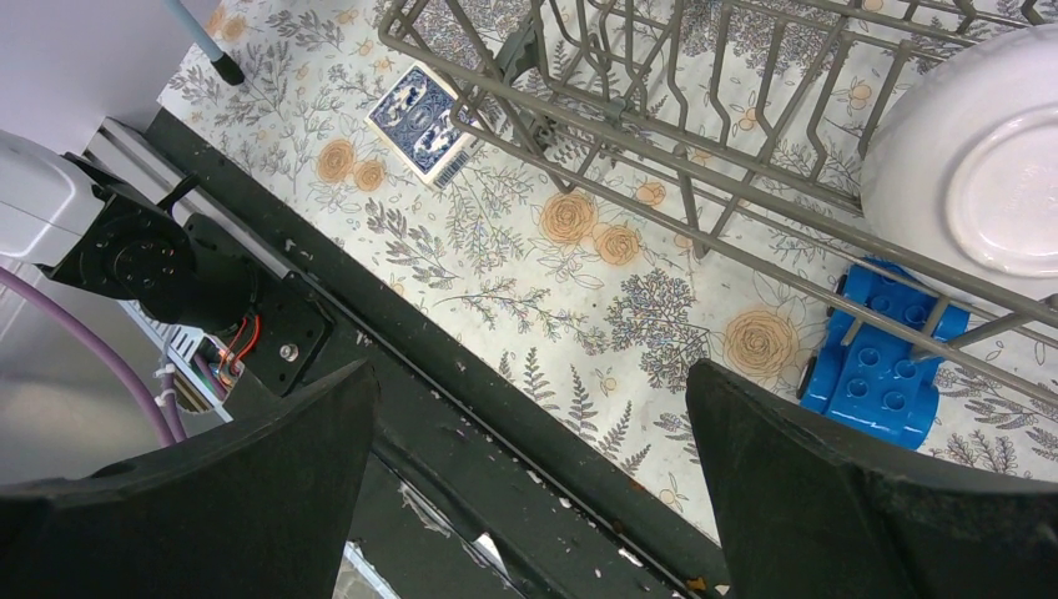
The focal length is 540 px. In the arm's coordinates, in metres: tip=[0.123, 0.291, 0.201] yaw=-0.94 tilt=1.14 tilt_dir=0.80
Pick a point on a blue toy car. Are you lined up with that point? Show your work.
Blue toy car: pixel (868, 387)
Going straight down, the gripper lands at: (649, 406)
Offset right in the picture ≈ 0.111 m
Offset up in the picture ≈ 0.004 m
Picture right, in the arm's axes = (cos(yaw), sin(yaw)) = (cos(-0.94), sin(-0.94)) = (0.590, -0.808)
Picture up, in the arm's axes = (-sin(yaw), cos(yaw)) = (0.808, 0.590)
Move = offset right * picture right + offset up * picture up = 0.111 * (0.590, -0.808) + 0.004 * (0.808, 0.590) = (0.069, -0.087) m
New position = tip + move = (0.123, 0.291) + (0.069, -0.087) = (0.192, 0.204) m
Length of the move = sqrt(0.069^2 + (-0.087)^2) = 0.111 m
Lined up (within 0.02 m)? 0.111 >= 0.02, so no
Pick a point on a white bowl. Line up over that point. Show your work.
White bowl: pixel (960, 165)
Going straight down, the gripper lands at: (649, 406)
Offset right in the picture ≈ 0.134 m
Offset up in the picture ≈ 0.075 m
Picture right, in the arm's axes = (cos(yaw), sin(yaw)) = (cos(-0.94), sin(-0.94)) = (0.590, -0.808)
Picture up, in the arm's axes = (-sin(yaw), cos(yaw)) = (0.808, 0.590)
Move = offset right * picture right + offset up * picture up = 0.134 * (0.590, -0.808) + 0.075 * (0.808, 0.590) = (0.140, -0.064) m
New position = tip + move = (0.123, 0.291) + (0.140, -0.064) = (0.263, 0.227) m
Length of the move = sqrt(0.140^2 + (-0.064)^2) = 0.154 m
Lined up to begin with (within 0.02 m)? 0.154 >= 0.02, so no
